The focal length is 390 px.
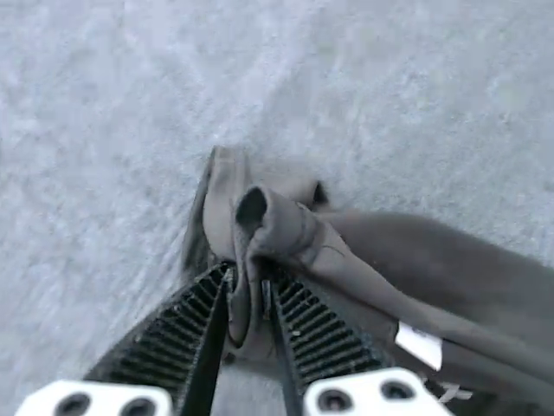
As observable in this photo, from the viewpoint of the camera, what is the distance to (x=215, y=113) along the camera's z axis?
24.3 cm

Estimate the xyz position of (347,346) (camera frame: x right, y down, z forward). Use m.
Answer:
(0.019, 0.032, 0.090)

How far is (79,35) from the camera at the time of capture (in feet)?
0.775

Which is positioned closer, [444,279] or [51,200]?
[444,279]

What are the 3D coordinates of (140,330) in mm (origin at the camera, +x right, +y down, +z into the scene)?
(-30, 30, 94)

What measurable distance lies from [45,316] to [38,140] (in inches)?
4.01

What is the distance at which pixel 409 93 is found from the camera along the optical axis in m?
0.259

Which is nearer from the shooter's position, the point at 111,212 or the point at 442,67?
the point at 111,212

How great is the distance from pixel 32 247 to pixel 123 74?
0.114 meters

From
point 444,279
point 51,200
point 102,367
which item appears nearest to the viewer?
point 102,367

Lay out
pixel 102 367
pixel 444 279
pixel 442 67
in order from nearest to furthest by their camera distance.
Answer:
1. pixel 102 367
2. pixel 444 279
3. pixel 442 67

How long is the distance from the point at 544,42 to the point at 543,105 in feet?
0.155

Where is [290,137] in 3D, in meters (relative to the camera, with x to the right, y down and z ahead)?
(0.015, -0.042, 0.248)

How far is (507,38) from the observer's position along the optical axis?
10.78 inches

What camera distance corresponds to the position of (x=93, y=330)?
9.07 inches

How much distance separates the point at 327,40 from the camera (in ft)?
0.836

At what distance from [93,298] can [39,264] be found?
1.43 inches

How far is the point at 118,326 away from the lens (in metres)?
0.232

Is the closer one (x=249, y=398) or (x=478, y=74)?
(x=249, y=398)

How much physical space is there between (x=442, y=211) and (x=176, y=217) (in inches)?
6.72

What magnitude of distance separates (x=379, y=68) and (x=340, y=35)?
0.033 metres

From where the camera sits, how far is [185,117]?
0.791 feet

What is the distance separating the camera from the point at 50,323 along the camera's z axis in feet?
0.748
